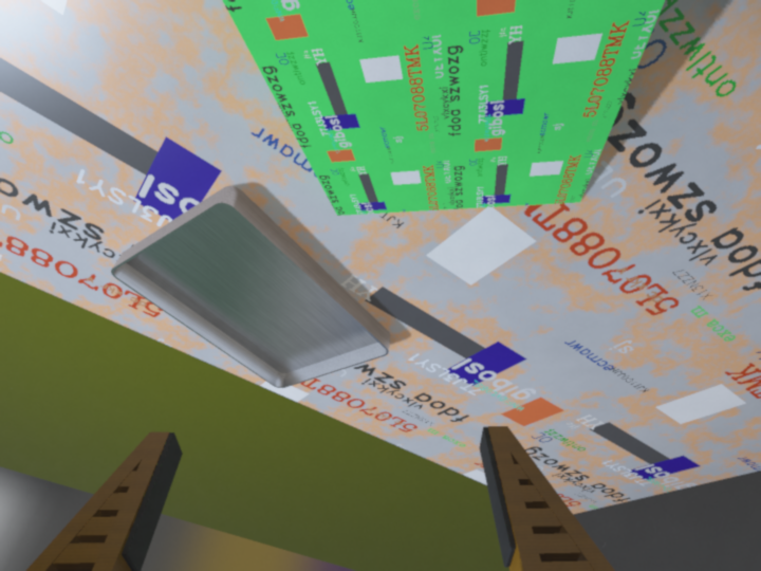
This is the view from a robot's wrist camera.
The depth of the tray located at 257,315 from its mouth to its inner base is 16 mm.
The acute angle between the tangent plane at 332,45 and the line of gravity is 67 degrees.
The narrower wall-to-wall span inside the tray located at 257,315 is 132 mm.
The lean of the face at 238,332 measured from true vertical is 90 degrees.
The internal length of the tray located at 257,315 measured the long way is 188 mm.
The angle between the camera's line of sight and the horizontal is 42 degrees.
